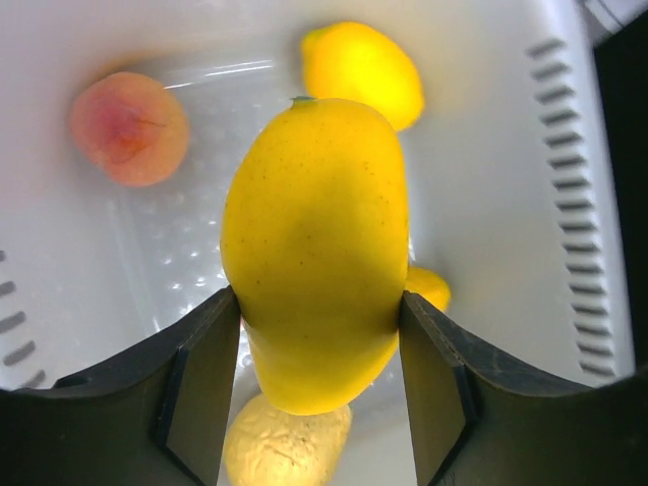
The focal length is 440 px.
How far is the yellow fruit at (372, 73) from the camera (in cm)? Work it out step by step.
Actual size ≈ 8.5 cm
Edge pixels: (301, 45), (422, 94)
Size in the image = sqrt((422 - 301)^2 + (94 - 45)^2) = 131 px
Depth = focal length * actual size / size in the image = 440 * 8.5 / 131 = 28.5 cm
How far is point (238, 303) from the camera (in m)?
0.14
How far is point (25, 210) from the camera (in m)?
0.19
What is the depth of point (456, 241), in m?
0.33
